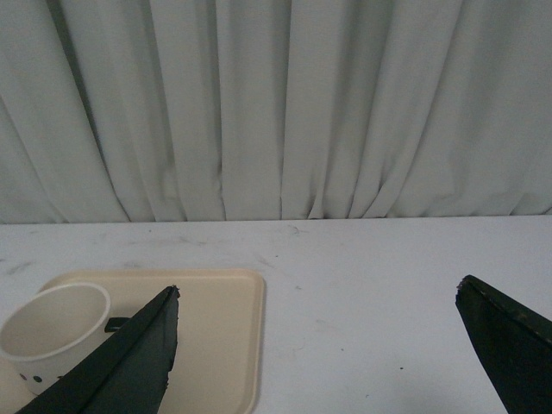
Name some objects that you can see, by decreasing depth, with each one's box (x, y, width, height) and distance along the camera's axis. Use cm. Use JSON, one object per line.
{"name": "gray curtain", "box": [0, 0, 552, 223], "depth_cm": 50.1}
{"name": "beige tray", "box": [0, 269, 264, 145], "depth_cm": 36.9}
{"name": "white mug", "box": [0, 283, 111, 112], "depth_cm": 29.8}

